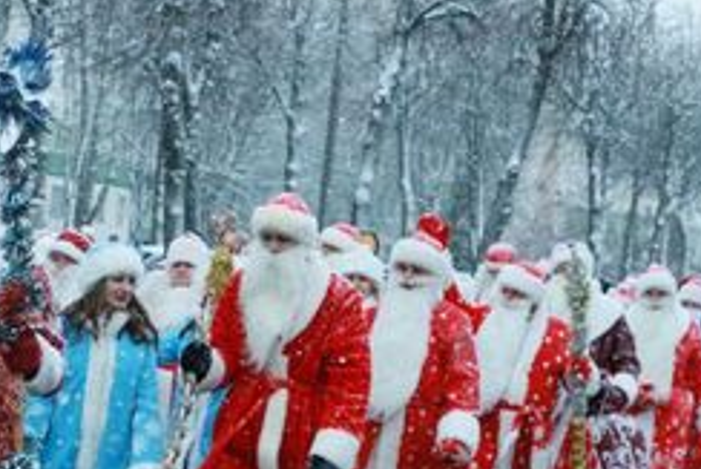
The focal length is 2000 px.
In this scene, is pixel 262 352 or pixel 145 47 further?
pixel 145 47

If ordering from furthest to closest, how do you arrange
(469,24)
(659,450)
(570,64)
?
(570,64) > (469,24) > (659,450)

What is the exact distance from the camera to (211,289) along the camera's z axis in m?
8.58

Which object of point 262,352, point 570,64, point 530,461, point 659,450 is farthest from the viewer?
point 570,64

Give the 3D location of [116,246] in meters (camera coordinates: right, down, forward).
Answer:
(-1.01, 0.05, 8.60)

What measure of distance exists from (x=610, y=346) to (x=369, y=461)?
9.83 ft

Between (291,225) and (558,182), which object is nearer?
(291,225)

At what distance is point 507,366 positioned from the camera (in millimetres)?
11211

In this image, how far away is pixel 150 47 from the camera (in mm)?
31320

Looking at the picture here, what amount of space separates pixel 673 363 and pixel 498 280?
112 inches

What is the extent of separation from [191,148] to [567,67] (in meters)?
20.4

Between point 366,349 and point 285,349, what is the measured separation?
333 mm

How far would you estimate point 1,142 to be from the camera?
589 centimetres

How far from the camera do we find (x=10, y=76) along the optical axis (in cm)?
590

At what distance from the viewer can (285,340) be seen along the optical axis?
827 centimetres

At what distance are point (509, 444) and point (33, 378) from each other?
18.7 feet

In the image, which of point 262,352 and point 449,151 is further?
point 449,151

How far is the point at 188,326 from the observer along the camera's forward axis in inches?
405

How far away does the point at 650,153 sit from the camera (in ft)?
196

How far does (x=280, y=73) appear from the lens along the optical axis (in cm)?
5023

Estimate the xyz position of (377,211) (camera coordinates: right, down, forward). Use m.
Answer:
(0.94, -0.79, 69.70)

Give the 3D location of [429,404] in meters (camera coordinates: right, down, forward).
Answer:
(0.39, 0.83, 9.77)

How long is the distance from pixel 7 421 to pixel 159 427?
2.46m
